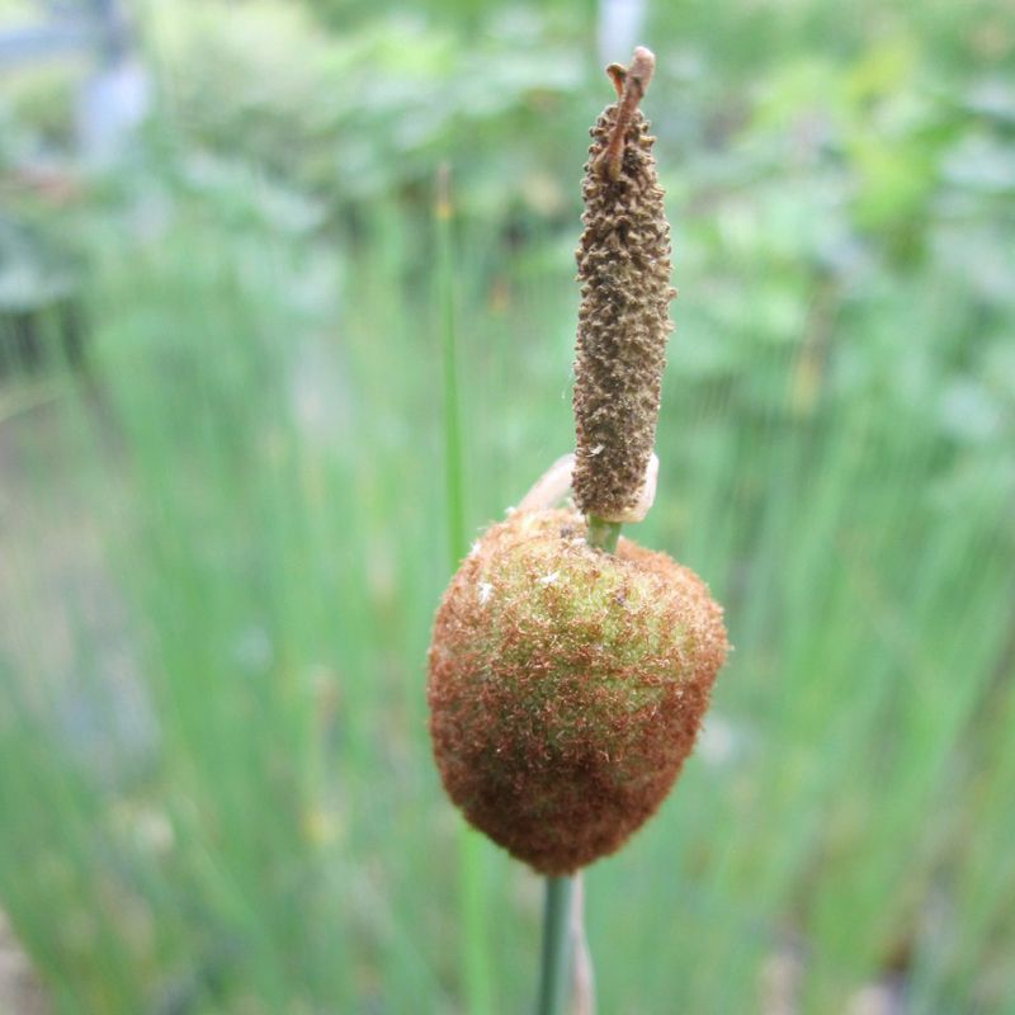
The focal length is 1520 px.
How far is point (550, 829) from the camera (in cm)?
12.0
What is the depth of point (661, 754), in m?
0.118
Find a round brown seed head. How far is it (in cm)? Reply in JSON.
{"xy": [567, 685], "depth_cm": 11.4}
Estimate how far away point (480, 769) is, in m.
0.119
